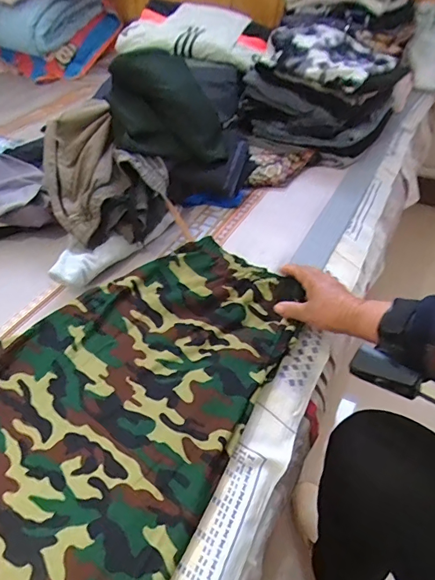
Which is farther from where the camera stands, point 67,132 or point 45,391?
point 67,132

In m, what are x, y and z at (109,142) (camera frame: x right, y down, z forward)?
(-0.182, -0.249, 0.701)

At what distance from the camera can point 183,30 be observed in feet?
3.40

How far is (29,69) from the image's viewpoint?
1.42 meters

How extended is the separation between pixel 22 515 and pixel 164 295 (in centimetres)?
29.4

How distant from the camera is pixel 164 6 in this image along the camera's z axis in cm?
110.4

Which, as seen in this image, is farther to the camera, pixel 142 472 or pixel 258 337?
pixel 258 337

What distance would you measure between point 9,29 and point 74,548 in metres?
1.57

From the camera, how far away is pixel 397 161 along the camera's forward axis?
0.88m

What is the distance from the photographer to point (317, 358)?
21.34 inches

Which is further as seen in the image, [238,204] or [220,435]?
[238,204]

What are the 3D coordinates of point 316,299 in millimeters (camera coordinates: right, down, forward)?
(124, 12, 522)

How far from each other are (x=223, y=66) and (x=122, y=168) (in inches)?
20.12

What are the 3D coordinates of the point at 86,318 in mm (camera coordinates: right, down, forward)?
(-177, 39, 561)

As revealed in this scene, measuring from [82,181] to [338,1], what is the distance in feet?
2.85

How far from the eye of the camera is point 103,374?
1.629 feet

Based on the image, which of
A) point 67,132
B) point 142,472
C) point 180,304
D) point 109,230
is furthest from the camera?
point 67,132

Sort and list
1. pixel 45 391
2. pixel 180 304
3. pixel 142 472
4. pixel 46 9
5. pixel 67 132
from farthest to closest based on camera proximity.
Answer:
pixel 46 9 → pixel 67 132 → pixel 180 304 → pixel 45 391 → pixel 142 472

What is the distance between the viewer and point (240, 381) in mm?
476

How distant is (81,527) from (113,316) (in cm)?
25.2

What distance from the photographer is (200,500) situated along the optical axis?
1.295 feet

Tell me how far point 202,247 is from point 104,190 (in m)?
0.18

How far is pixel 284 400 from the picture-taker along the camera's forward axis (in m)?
0.50
